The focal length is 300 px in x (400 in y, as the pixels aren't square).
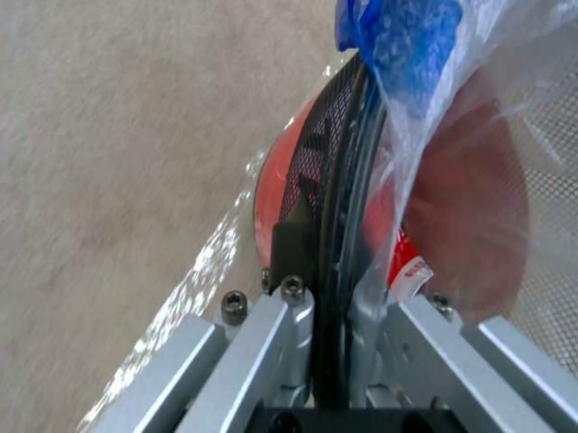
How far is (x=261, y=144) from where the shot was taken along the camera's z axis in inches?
16.90

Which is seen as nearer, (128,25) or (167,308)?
(167,308)

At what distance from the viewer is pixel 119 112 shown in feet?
1.243

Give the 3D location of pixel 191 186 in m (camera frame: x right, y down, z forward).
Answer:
(-0.128, -0.030, 0.389)

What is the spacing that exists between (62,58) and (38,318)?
9.55 inches

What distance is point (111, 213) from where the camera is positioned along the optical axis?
35.6 cm

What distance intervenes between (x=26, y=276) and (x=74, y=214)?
0.222ft

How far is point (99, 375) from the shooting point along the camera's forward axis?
326mm

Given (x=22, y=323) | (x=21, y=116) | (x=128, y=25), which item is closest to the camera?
(x=22, y=323)

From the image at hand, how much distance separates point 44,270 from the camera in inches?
12.89

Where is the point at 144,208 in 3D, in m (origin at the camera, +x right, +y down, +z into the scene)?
(-0.181, -0.007, 0.367)

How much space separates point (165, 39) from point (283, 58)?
175 mm

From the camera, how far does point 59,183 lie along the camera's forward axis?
0.346 m

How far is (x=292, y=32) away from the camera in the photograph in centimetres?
47.8

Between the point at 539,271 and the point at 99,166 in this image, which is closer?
the point at 539,271

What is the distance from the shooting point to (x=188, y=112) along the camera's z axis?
1.328 ft

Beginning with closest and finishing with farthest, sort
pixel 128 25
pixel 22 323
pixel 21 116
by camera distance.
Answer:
pixel 22 323 → pixel 21 116 → pixel 128 25

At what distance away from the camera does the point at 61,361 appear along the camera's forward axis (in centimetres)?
31.8

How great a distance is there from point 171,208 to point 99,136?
112 mm

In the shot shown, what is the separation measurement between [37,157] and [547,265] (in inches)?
19.86

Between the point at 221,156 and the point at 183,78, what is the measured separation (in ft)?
0.324

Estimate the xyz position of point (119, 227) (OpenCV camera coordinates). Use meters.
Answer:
(-0.205, 0.010, 0.356)

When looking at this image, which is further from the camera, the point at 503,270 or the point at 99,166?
the point at 99,166
